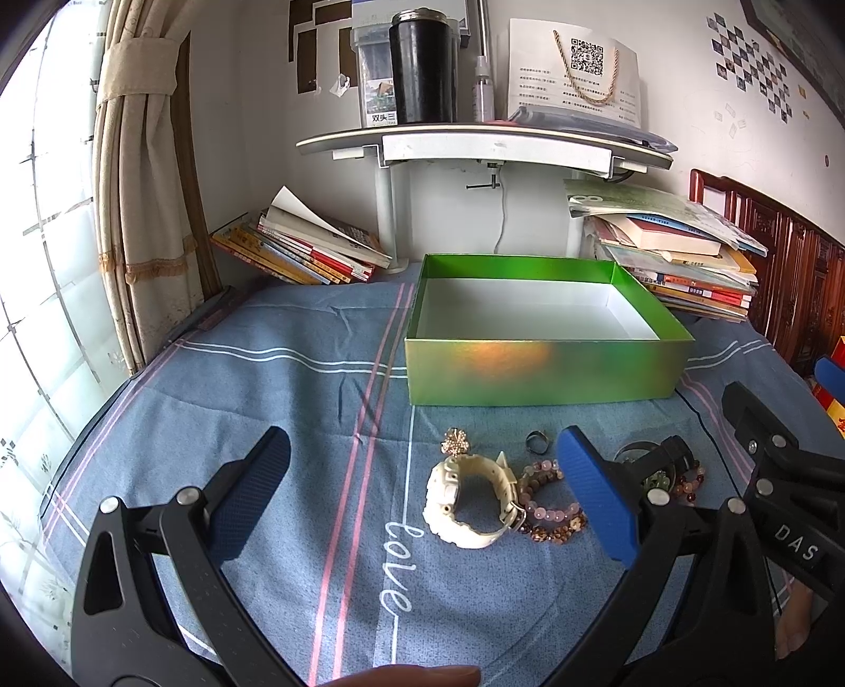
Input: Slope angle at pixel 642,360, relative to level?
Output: 89 degrees
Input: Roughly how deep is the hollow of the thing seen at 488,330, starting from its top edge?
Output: 7.1 cm
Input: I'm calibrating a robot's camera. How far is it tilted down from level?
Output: 34 degrees
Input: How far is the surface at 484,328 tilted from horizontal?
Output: 2 degrees
